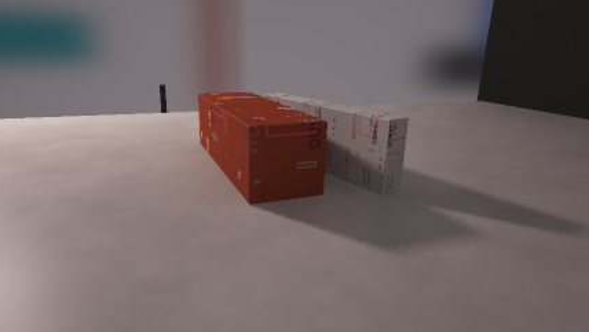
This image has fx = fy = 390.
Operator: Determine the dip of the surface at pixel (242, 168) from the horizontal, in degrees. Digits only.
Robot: 90
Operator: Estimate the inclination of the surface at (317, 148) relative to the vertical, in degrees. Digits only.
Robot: 0
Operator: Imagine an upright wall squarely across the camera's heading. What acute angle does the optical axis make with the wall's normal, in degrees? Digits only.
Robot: 18
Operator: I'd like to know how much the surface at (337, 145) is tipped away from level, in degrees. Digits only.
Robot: 90
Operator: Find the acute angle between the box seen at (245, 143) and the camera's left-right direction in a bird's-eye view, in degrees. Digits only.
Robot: 66
